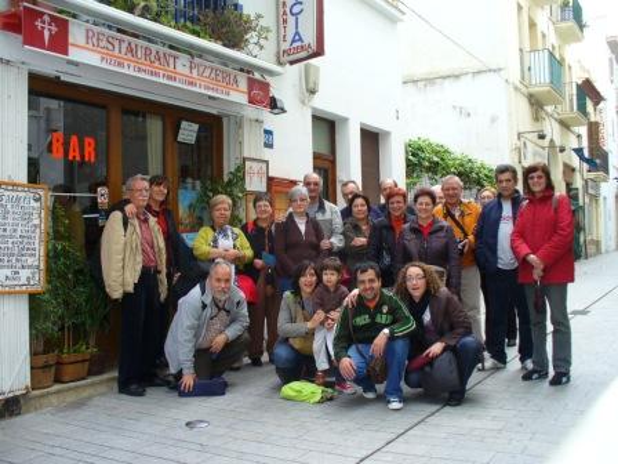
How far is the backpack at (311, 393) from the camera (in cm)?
476.0
